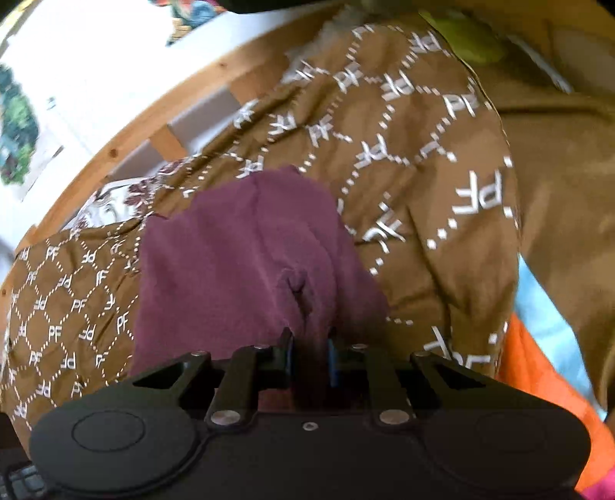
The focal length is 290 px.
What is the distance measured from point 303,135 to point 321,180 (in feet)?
0.248

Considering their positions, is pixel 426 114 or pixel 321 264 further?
pixel 426 114

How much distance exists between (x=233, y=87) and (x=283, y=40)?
12.9 centimetres

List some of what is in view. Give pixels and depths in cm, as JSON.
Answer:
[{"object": "maroon cloth", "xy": [238, 265], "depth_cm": 19.7}]

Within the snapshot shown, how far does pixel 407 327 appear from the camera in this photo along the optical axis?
0.565 feet

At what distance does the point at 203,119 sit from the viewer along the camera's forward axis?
49.6cm

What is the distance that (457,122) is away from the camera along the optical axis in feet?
0.596

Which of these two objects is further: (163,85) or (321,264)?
(163,85)

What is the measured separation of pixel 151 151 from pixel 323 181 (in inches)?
17.14

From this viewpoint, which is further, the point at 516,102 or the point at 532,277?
the point at 516,102

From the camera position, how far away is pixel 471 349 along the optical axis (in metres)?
0.123

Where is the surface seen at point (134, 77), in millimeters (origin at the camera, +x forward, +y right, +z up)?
(424, -372, 392)

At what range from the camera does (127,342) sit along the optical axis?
32.1 cm

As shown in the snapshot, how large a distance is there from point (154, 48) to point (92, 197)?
0.353 meters

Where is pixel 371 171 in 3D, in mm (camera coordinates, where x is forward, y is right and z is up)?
(245, 54, 83)

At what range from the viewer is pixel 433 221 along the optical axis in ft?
0.548

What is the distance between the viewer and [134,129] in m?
0.449

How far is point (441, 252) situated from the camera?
160 millimetres
